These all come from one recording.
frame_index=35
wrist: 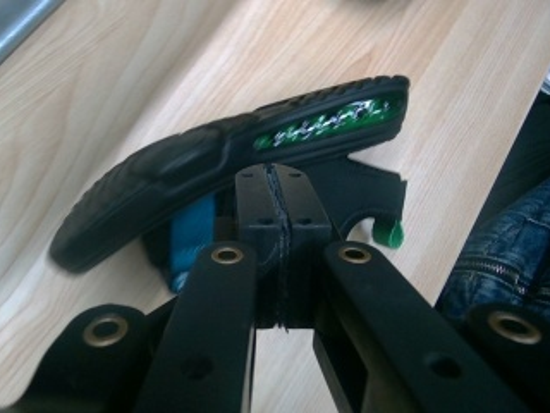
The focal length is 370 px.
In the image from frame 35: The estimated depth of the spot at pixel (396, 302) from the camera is 2.6 in.
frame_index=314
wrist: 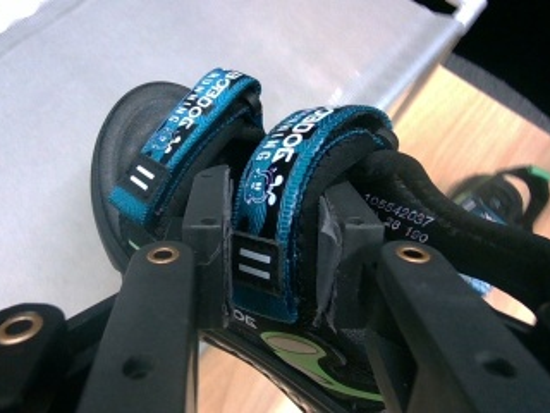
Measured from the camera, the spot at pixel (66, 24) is 10.2 in away.
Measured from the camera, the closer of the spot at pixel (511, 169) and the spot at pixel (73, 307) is the spot at pixel (73, 307).
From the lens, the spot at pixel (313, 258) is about 3.9 in away.
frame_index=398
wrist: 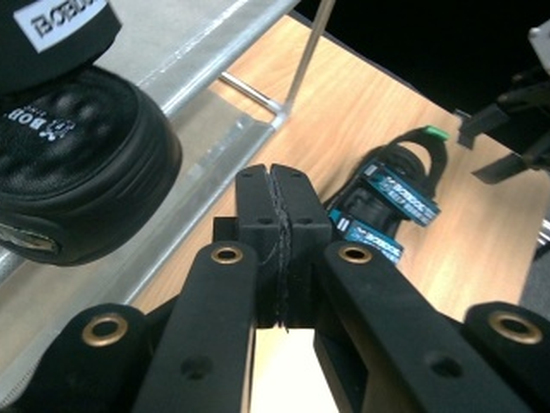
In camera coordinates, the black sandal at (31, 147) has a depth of 4.3 in.
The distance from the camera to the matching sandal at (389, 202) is 12.5 in.
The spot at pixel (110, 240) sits 4.8 in from the camera.
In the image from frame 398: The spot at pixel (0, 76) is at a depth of 3.3 in.
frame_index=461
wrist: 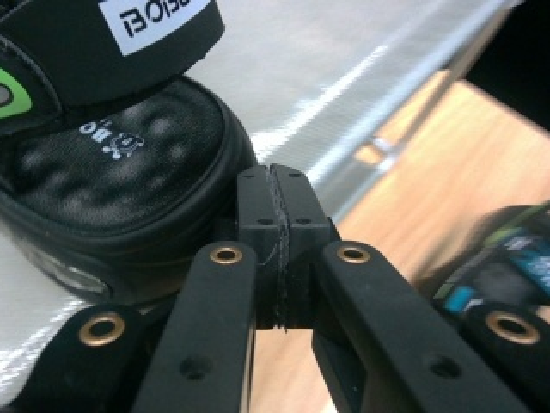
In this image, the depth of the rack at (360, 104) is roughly 5.8 in.
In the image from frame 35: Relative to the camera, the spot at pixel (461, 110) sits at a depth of 10.8 in.
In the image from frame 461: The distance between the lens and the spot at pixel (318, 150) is 5.2 in.
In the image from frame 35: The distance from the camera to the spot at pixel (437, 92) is 10.7 in.
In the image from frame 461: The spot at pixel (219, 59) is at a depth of 6.3 in.
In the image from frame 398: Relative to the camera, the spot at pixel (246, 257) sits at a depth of 3.0 in.
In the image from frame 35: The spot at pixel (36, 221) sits 7.3 in from the camera.
